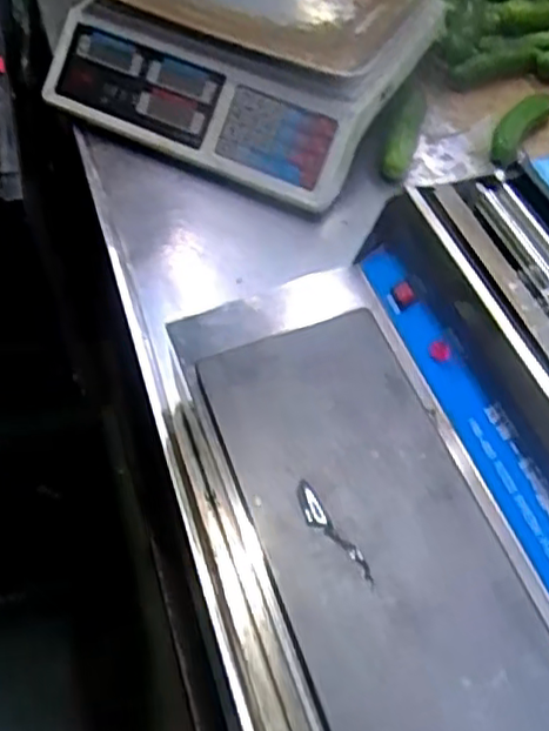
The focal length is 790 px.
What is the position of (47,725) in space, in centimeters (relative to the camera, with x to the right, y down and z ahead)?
(-35.7, 56.6, 127.5)

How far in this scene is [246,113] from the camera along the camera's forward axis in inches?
31.11

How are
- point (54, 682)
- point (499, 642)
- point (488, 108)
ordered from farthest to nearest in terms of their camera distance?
point (54, 682), point (488, 108), point (499, 642)

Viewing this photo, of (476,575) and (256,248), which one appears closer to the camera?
(476,575)

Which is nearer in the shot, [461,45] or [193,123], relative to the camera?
[193,123]

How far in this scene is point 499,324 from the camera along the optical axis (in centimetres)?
47.4

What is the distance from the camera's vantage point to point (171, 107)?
2.732ft

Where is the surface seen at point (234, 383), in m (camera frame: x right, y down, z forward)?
(-0.026, 0.012, 0.512)

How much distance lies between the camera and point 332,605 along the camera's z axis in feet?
1.417

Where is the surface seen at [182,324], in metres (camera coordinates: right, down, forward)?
(-0.066, -0.029, 0.571)

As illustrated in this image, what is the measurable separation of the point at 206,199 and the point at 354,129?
0.534 ft

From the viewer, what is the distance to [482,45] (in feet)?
3.229

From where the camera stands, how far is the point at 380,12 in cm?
83.8

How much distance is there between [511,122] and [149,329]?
46.9 cm

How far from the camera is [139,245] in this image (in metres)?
0.801

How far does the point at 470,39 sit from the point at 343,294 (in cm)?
57.2

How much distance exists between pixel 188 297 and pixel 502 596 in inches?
16.53

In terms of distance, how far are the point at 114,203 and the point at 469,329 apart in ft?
1.493

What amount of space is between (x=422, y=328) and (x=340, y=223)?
0.291 metres

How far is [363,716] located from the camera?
40.3 cm

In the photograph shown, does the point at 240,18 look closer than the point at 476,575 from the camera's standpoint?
No

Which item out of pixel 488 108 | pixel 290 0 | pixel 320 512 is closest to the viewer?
pixel 320 512

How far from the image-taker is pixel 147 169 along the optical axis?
83.6cm
